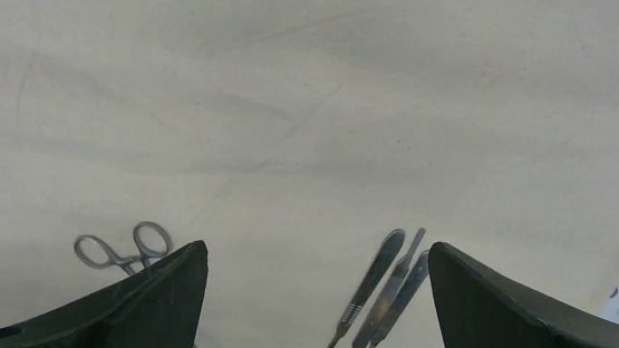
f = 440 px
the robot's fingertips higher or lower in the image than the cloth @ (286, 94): lower
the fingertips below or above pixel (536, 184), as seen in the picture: below
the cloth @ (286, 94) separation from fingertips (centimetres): 10.7
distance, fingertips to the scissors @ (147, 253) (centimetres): 18.9
